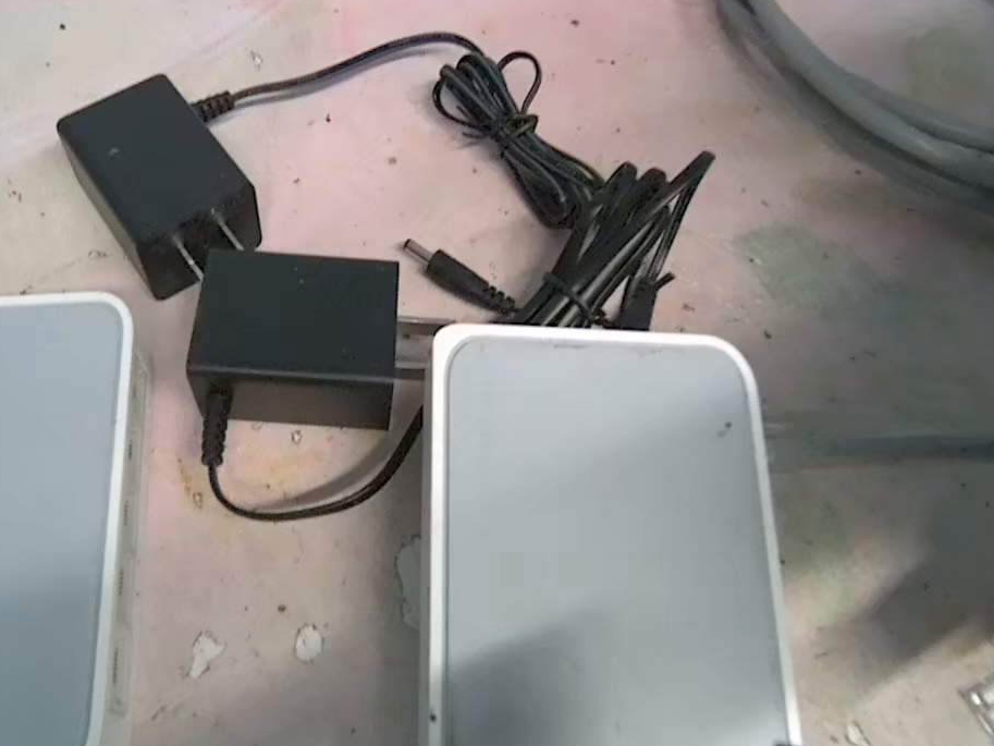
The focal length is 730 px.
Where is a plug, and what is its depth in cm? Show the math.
Location: (175, 197)
Edge pixels: (105, 217), (219, 143)
Size in pixels = √((219 - 105)² + (217 - 143)²) = 136 px
True size ≈ 3.6 cm
Distance = focal length × true size / size in pixels = 730 × 3.6 / 136 = 19.3 cm
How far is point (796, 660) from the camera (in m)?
0.171
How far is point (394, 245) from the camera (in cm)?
22.2
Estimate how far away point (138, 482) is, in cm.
17.8
